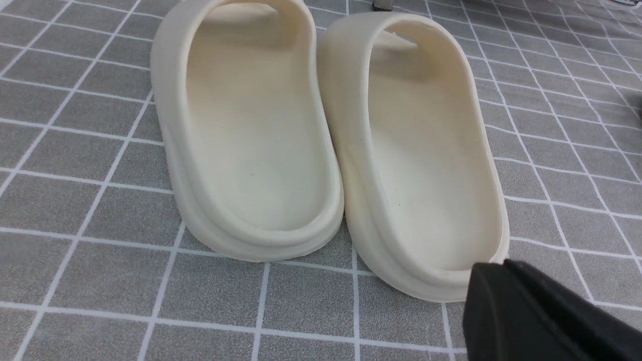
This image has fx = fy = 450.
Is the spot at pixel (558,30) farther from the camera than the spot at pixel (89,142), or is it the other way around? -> spot at pixel (558,30)
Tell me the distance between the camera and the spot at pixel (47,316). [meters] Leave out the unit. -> 0.199
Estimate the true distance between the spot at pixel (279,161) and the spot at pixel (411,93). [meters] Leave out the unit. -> 0.125
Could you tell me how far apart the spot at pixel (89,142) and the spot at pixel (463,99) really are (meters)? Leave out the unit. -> 0.238
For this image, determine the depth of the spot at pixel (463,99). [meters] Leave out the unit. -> 0.299
